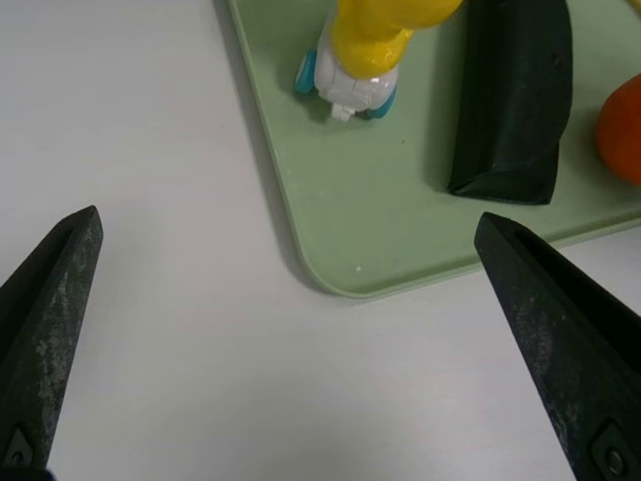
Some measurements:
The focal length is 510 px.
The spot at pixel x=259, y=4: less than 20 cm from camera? no
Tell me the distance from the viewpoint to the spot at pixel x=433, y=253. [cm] Its depth is about 31.5 cm.
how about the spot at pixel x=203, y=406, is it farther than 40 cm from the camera no
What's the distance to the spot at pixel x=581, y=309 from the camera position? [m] I'd say 0.102 m.
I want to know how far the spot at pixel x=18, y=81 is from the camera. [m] Its depth is about 0.257 m.
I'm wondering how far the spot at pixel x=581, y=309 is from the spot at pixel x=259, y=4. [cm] About 27.6 cm apart.
